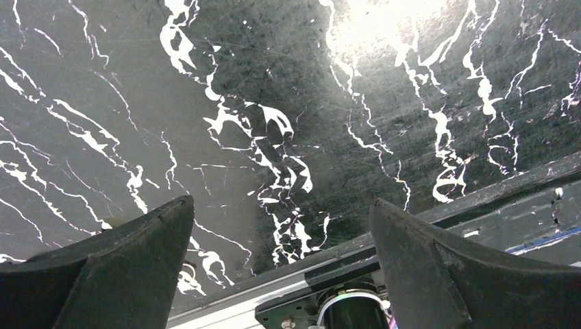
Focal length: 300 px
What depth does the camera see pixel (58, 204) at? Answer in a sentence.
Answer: I'd estimate 228 millimetres.
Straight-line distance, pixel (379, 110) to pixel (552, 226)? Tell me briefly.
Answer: 227 millimetres or so.
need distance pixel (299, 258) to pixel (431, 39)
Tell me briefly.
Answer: About 206 millimetres apart.
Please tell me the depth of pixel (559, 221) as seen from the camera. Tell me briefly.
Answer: Roughly 274 millimetres from the viewpoint.
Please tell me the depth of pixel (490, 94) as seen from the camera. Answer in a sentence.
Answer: It's about 199 millimetres away.
